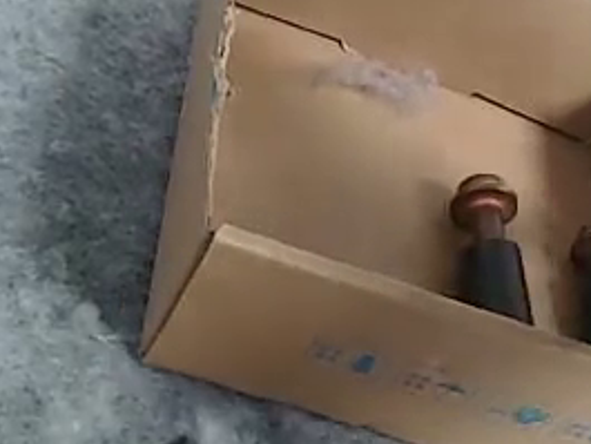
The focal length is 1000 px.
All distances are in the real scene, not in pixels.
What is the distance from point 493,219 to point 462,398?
3.08 inches

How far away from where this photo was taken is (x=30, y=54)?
28.3 cm

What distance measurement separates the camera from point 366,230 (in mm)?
290

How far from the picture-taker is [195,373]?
0.229 meters

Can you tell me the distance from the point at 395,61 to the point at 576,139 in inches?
2.87

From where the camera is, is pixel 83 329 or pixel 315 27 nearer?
pixel 83 329

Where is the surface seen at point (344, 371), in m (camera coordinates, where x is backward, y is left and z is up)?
(-0.226, -0.011, -0.034)

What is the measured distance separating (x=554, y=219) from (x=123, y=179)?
0.473ft

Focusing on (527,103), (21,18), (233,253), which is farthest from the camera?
(527,103)

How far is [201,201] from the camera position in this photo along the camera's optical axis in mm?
211

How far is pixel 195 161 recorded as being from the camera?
23.5 centimetres

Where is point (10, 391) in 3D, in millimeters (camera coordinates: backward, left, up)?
(-211, 61, -36)

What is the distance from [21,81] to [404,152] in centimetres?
11.9

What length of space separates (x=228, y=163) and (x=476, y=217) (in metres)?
0.074

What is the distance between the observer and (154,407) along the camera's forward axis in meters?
0.223

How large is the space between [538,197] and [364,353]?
0.444 ft

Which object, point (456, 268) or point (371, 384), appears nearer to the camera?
point (371, 384)

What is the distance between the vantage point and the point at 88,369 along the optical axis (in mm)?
222

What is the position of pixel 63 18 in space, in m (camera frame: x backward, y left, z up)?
(-0.298, 0.068, 0.059)

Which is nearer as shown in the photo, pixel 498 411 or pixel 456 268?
pixel 498 411

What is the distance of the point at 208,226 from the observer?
0.199 m

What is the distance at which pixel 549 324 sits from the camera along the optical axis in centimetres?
29.6

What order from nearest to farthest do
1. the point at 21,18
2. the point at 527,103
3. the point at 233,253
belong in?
1. the point at 233,253
2. the point at 21,18
3. the point at 527,103
